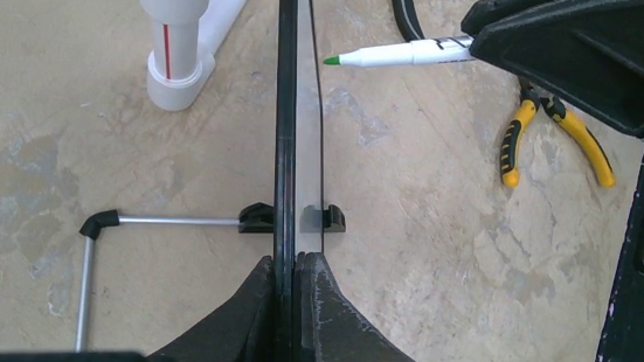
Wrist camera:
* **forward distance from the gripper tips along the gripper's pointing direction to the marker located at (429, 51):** 8.9 centimeters
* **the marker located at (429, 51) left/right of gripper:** Right
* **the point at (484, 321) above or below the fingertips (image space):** Below
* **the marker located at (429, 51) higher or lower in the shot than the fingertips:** Higher
